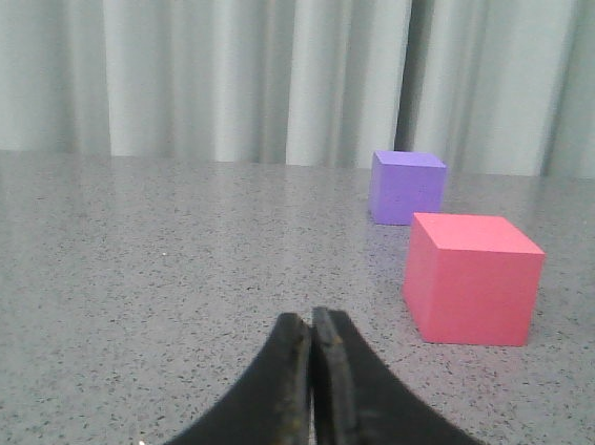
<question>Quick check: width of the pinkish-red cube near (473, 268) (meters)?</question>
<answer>The pinkish-red cube near (473, 268): about 0.082 meters.</answer>
